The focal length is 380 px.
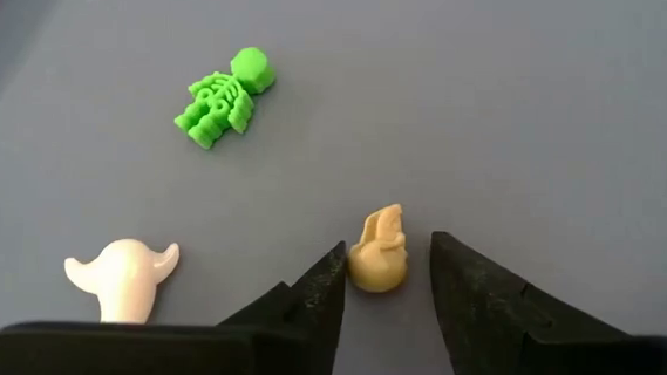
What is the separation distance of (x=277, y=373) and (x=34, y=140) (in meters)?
0.130

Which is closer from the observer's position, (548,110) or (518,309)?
(518,309)

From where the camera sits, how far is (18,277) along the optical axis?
11.4 cm

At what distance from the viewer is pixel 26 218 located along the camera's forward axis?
0.392 feet

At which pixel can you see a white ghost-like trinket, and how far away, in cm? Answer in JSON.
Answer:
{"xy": [121, 274], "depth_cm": 10.1}

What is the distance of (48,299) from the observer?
11.2 centimetres

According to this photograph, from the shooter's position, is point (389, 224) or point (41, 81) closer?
point (389, 224)

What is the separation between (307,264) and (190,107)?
5.8cm

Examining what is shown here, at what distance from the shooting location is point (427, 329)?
0.102 m

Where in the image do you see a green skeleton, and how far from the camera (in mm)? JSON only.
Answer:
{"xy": [222, 97], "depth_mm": 116}

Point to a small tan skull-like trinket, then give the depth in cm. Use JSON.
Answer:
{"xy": [376, 254], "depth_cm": 9.5}

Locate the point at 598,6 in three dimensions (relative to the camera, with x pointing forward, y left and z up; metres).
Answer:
(0.127, -0.092, 0.063)

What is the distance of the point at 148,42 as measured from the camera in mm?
136

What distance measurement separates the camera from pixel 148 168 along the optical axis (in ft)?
0.399

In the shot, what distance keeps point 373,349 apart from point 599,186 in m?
0.082

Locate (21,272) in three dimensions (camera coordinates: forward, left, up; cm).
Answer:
(11.5, 9.3, -2.5)

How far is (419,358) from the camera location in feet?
0.328

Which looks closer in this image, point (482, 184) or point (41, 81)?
point (482, 184)

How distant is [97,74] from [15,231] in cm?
5.7

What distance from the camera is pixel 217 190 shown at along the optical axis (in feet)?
0.386
